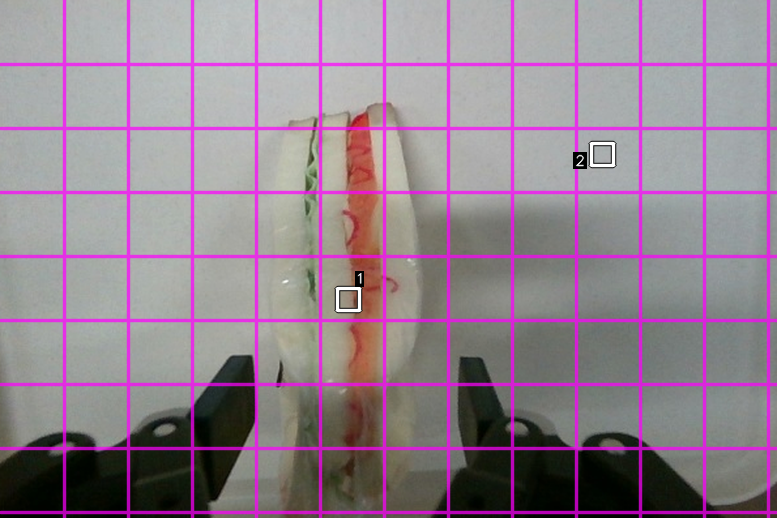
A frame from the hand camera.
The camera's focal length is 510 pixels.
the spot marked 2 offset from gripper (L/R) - 10.3 cm right
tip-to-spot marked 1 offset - 0.3 cm left, 2.7 cm up, 0.2 cm back
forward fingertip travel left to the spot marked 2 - 7.1 cm
